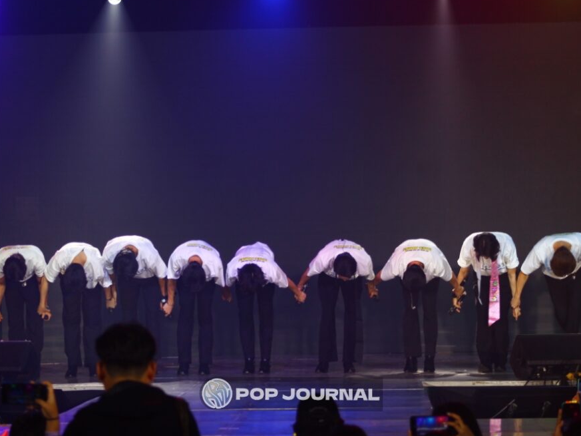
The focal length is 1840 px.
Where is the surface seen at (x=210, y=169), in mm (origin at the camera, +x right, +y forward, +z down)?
(-857, 19793, -521)

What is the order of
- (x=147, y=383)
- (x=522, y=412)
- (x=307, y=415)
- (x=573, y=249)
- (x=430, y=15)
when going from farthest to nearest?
(x=430, y=15) → (x=573, y=249) → (x=522, y=412) → (x=307, y=415) → (x=147, y=383)

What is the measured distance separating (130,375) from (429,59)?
15321mm

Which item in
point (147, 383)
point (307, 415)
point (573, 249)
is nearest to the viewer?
point (147, 383)

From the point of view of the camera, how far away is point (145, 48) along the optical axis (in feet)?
64.5

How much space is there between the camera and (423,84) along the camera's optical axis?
19.5m

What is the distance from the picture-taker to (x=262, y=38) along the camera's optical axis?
1966 cm

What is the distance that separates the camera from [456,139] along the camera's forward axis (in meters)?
19.5

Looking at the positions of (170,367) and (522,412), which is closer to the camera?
(522,412)

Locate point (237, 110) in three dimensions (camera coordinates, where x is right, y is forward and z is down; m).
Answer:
(-0.57, 19.76, -1.15)

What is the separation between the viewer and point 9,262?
53.5 ft

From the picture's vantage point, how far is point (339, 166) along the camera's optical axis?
19.7 meters

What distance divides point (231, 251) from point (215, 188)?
70cm

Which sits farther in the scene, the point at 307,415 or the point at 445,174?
the point at 445,174

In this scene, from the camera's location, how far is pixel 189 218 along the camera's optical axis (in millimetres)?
19808

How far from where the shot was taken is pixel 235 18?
64.2ft

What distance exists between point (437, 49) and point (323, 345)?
4.44 metres

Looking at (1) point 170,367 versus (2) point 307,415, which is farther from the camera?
(1) point 170,367

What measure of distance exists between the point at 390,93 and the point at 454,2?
1.19 meters

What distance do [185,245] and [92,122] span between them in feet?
12.4

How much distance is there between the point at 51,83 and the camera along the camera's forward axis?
19.7m

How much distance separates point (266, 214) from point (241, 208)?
273mm

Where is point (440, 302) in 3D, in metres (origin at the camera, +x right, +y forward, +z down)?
(1.59, 19.65, 0.90)
